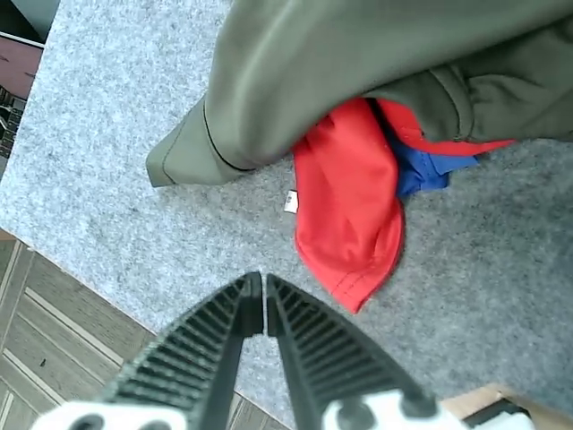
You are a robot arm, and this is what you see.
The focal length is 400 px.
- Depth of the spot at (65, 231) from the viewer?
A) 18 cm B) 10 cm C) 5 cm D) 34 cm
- D
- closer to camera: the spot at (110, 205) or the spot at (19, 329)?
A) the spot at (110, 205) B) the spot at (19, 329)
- A
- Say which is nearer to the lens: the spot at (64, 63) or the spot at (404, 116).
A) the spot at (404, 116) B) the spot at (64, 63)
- A
